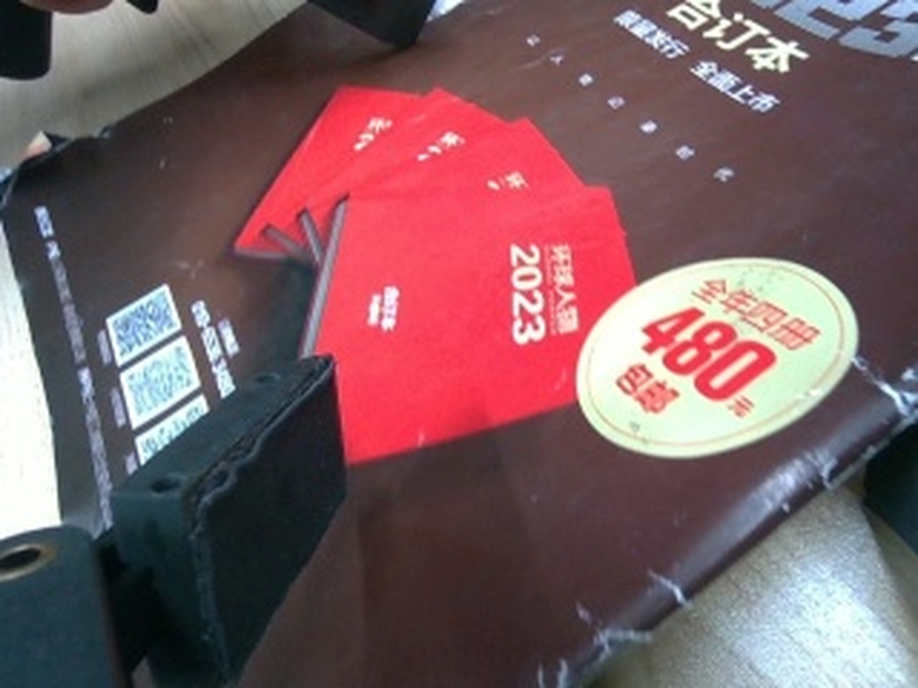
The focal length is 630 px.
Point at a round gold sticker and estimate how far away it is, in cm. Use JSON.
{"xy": [718, 354], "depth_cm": 9.2}
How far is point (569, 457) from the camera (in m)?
0.090
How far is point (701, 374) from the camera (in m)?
0.091
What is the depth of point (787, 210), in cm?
10.8
